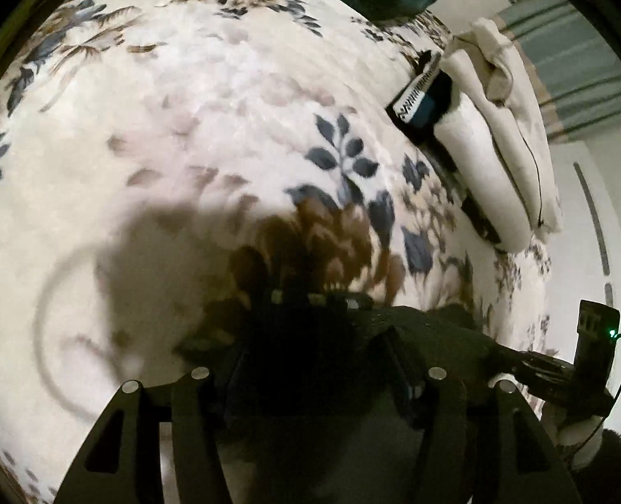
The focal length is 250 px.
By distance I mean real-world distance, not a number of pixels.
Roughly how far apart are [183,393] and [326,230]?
12.5cm

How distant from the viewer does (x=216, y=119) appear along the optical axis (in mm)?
135

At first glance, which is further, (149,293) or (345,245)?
(345,245)

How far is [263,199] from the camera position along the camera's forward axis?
14.2cm

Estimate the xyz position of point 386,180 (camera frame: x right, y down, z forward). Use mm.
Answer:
(66, -63, 204)

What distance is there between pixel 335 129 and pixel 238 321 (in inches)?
6.24

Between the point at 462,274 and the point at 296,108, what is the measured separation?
0.248m

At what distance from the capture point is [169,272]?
4.28 inches

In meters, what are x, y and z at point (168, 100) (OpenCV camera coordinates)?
(-0.092, -0.098, 0.120)

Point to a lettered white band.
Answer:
(417, 100)

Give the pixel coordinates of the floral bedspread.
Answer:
(234,124)

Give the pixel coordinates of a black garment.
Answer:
(417, 328)

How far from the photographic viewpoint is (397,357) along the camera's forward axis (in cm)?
8.8

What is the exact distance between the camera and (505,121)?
0.188 meters

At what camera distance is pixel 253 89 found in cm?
15.2

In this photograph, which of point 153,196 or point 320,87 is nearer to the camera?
point 153,196

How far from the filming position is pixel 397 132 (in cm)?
22.8

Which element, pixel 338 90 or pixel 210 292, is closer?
pixel 210 292

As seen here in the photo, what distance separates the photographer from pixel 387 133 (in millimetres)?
219

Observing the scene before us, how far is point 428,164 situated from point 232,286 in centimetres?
24.3
